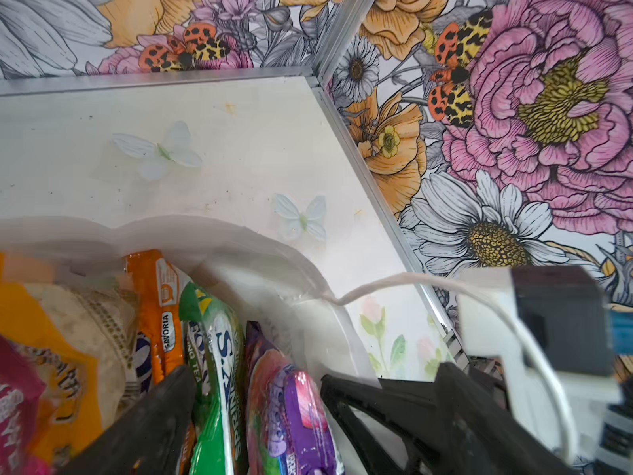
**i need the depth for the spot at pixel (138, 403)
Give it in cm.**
7.5 centimetres.

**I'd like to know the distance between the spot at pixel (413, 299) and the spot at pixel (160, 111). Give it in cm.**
54.7 centimetres.

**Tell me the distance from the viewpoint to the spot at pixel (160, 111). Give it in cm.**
42.4 centimetres.

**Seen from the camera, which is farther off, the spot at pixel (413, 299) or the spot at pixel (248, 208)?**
The spot at pixel (413, 299).

